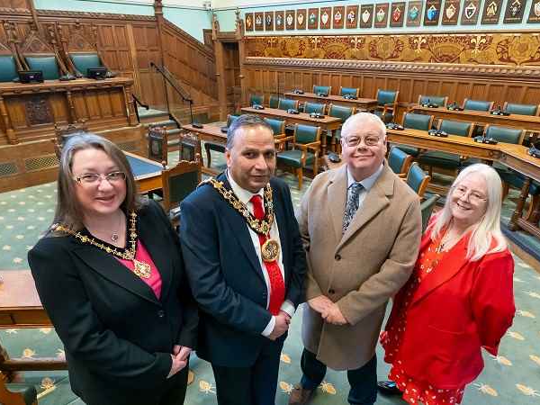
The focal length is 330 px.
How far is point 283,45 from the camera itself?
10.3 meters

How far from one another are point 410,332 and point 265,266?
2.68 ft

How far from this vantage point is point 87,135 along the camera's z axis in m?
1.16

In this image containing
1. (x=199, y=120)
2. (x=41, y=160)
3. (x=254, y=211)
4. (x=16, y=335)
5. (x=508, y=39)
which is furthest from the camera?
(x=199, y=120)

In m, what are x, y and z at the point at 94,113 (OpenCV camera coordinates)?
(-3.50, -1.75, 6.44)

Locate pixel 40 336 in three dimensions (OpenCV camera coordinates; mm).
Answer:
(-1895, 1104, 2662)

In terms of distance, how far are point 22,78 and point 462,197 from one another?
7.11 m

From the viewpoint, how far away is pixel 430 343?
1.58m

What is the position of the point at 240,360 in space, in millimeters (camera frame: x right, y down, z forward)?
(-134, 708, 1481)

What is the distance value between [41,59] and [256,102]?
495 cm

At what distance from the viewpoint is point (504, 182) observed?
4.87 metres

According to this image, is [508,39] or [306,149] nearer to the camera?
[306,149]

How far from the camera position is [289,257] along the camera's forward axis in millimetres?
1530

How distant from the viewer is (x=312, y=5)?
9425 millimetres

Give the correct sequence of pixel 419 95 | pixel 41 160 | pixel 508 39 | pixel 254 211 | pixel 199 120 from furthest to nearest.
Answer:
pixel 199 120
pixel 419 95
pixel 508 39
pixel 41 160
pixel 254 211

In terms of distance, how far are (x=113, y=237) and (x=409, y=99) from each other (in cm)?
890

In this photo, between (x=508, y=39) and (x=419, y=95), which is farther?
(x=419, y=95)

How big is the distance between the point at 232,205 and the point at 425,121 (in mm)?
5600

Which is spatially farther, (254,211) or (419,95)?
(419,95)

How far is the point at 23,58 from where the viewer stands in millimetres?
6992

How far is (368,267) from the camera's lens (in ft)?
5.01

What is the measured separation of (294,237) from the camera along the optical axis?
5.13ft

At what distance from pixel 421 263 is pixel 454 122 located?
15.8 feet
